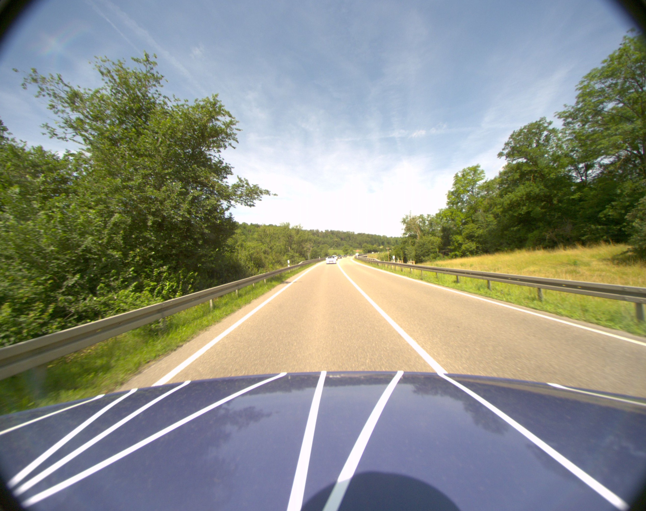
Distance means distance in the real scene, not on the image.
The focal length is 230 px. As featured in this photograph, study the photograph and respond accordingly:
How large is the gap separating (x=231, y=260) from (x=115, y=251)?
945cm

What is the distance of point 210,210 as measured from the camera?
948 centimetres

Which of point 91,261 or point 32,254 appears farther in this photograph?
point 91,261

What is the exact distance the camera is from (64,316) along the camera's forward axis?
577 cm

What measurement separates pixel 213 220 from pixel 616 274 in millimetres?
26922

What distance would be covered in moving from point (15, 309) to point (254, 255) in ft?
59.1

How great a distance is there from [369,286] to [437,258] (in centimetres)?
5667

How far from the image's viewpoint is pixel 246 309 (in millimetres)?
7573

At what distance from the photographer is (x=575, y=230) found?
29.3 meters

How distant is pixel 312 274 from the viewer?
2061cm

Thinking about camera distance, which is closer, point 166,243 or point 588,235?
point 166,243

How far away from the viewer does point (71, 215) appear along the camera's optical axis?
7019 millimetres

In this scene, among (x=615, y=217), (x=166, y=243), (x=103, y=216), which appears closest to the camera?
(x=103, y=216)

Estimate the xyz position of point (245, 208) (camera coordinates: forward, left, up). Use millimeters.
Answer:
(11247, 3907, 2464)

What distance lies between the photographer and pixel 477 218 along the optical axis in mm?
52147

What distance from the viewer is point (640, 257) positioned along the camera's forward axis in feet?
56.1

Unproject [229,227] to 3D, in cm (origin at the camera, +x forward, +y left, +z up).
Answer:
(1140, 476, 150)

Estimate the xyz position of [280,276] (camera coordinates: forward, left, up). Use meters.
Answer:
(16.31, 3.13, -1.33)

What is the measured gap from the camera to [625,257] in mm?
18777

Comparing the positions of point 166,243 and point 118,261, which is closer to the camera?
point 118,261

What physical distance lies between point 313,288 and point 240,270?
28.2ft

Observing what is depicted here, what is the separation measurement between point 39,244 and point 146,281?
2.65 m

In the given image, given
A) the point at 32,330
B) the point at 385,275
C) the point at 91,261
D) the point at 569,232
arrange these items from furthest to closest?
the point at 569,232
the point at 385,275
the point at 91,261
the point at 32,330
